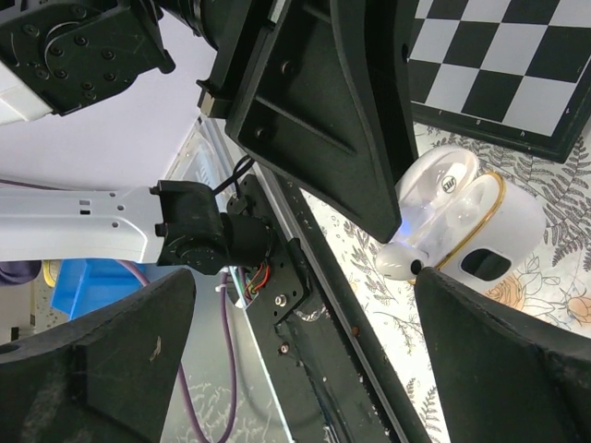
the white earbud at pixel (402, 260) left/right of gripper - Right.
the charging case at pixel (470, 233) left-right offset - Right: 6.0 centimetres.
TCP to the charging case at pixel (470, 233) along tool axis - 0.8 centimetres.
